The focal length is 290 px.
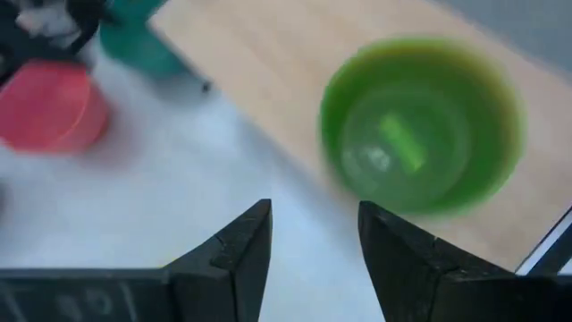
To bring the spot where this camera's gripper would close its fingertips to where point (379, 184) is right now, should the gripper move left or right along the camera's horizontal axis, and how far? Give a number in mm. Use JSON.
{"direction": "right", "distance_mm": 56}

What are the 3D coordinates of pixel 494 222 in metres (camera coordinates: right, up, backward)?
(0.139, -0.040, -0.192)

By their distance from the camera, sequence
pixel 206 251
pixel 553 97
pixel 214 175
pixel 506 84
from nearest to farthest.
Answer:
1. pixel 206 251
2. pixel 506 84
3. pixel 553 97
4. pixel 214 175

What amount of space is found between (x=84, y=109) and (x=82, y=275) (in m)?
0.48

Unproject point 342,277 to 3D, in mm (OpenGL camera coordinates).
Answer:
(65, -137, -341)

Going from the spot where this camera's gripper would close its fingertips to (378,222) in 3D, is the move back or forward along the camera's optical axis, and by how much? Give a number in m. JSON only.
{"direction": "back", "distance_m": 0.025}

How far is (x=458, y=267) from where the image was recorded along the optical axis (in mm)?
58

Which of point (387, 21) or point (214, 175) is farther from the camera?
point (214, 175)

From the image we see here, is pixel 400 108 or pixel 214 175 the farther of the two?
pixel 214 175

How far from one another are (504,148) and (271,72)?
0.595 ft

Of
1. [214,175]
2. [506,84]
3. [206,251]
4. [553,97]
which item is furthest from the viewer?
[214,175]

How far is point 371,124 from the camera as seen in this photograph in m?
0.22

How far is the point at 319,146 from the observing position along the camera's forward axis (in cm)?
22.9

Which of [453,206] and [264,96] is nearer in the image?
[453,206]

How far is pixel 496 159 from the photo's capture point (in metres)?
0.17

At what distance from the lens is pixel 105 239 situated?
406 millimetres

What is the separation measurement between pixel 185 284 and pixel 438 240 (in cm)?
6.2

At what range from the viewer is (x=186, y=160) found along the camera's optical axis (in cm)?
42.0

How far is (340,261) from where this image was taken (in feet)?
1.14

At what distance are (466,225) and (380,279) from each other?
144mm

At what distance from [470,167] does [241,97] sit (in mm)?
185

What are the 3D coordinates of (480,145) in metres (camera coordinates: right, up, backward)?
(0.125, 0.011, -0.185)

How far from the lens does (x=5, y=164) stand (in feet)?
1.56

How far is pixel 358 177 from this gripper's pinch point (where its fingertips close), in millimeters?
114

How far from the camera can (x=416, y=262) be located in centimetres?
6.5

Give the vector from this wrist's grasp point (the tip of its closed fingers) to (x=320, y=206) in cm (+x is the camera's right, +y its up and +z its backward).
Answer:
(3.1, -3.7, -26.1)

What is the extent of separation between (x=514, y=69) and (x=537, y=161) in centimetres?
7.2
